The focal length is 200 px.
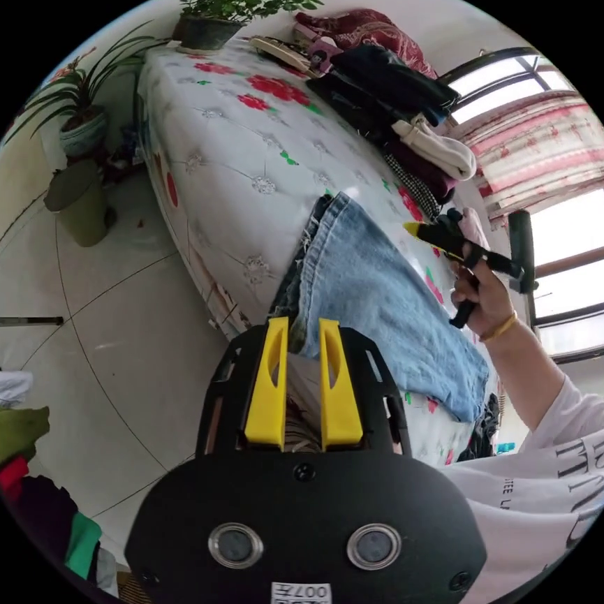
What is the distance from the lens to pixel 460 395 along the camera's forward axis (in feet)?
1.284

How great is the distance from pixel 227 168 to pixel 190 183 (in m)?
0.062

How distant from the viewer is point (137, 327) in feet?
2.209

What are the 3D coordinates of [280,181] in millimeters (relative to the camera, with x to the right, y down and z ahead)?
(-31, -170, 250)

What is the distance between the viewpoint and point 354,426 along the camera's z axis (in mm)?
60

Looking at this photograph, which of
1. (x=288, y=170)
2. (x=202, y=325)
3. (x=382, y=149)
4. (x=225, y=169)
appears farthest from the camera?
(x=202, y=325)

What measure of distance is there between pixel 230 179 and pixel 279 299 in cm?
16.7

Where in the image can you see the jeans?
(384, 293)

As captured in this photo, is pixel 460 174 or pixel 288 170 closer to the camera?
pixel 288 170

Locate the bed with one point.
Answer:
(252, 140)

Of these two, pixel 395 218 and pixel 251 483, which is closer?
pixel 251 483

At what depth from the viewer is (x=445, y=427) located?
14.12 inches

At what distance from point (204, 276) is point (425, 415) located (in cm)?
60.1

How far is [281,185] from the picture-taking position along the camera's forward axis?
24.9 centimetres

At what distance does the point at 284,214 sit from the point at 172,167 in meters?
0.236

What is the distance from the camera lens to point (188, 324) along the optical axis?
2.620 ft

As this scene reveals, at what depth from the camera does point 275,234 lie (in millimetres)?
228

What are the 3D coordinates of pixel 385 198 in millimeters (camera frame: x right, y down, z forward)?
(204, -261, 428)

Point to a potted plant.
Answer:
[216, 14]

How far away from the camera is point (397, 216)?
1.425ft
